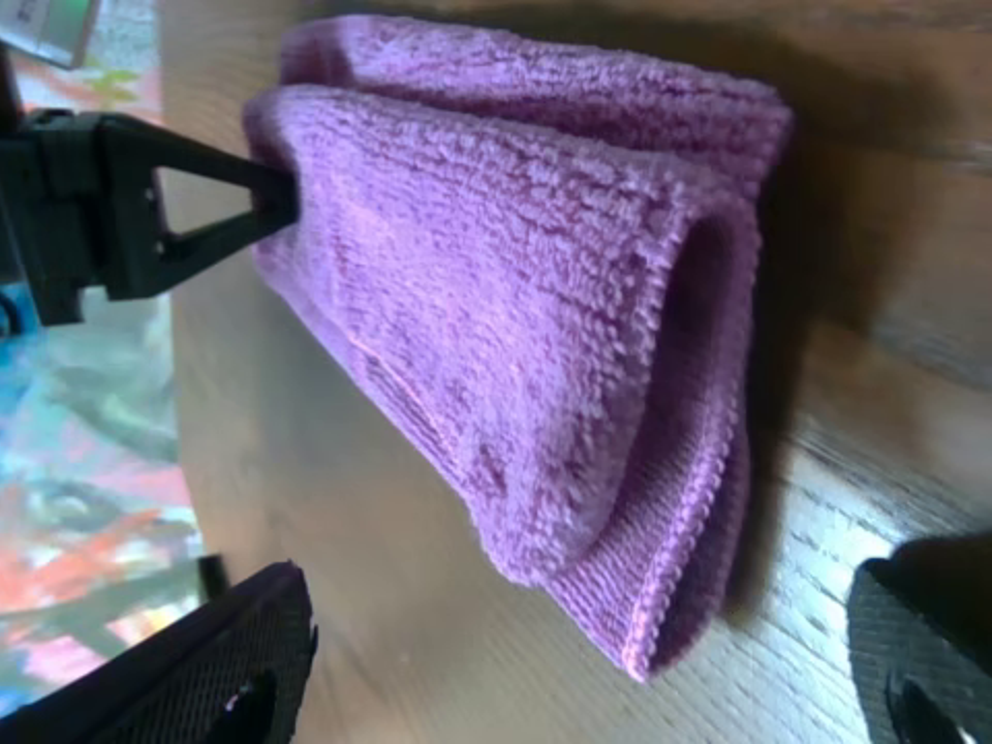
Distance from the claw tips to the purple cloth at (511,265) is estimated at 5.4 cm.
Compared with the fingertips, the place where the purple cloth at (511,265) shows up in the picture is higher.
